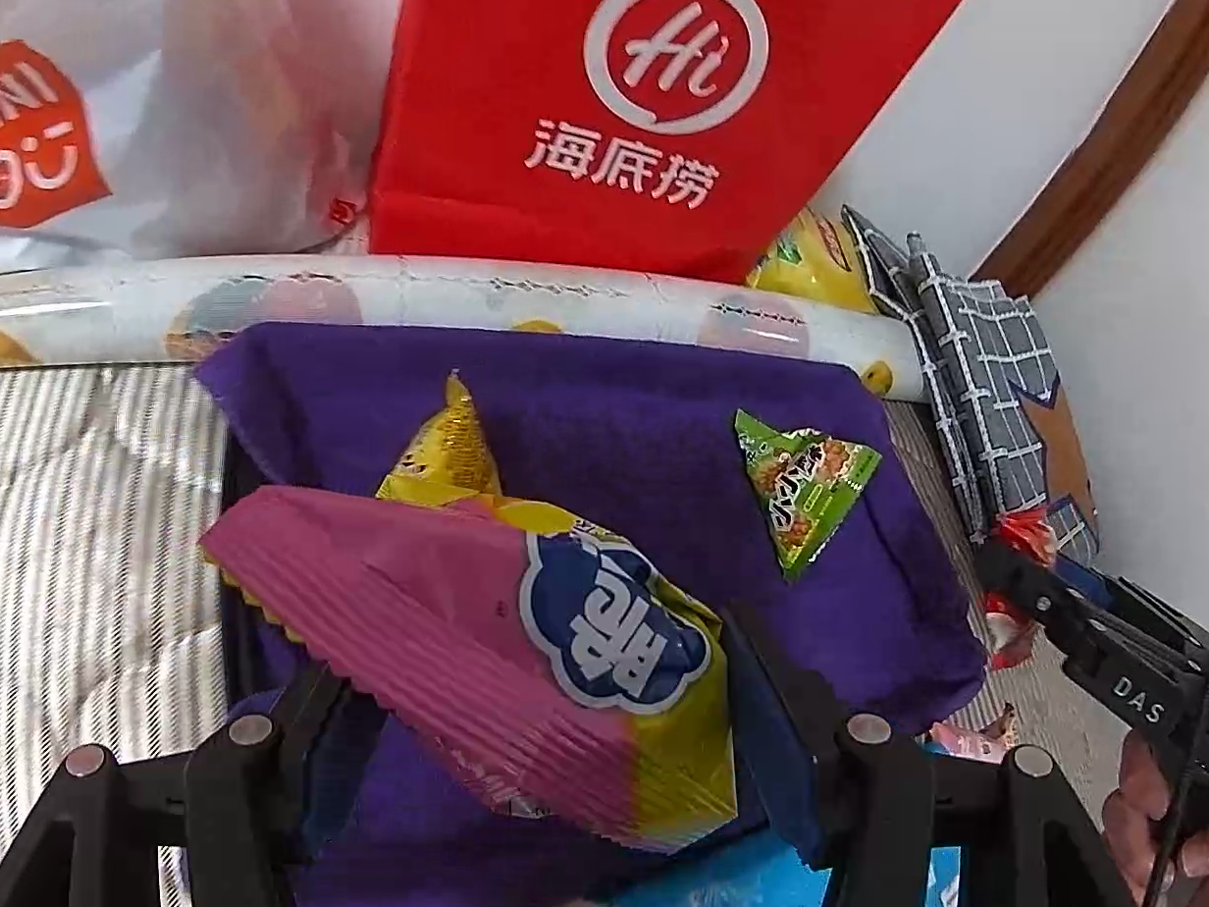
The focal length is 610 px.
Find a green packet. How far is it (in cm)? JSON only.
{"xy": [810, 476], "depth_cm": 26.3}
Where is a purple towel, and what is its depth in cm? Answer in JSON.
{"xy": [618, 432], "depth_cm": 28.6}
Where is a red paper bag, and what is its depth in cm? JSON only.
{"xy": [657, 20], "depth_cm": 20.1}
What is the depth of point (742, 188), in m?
0.286
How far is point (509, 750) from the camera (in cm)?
8.0
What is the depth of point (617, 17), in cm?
19.9
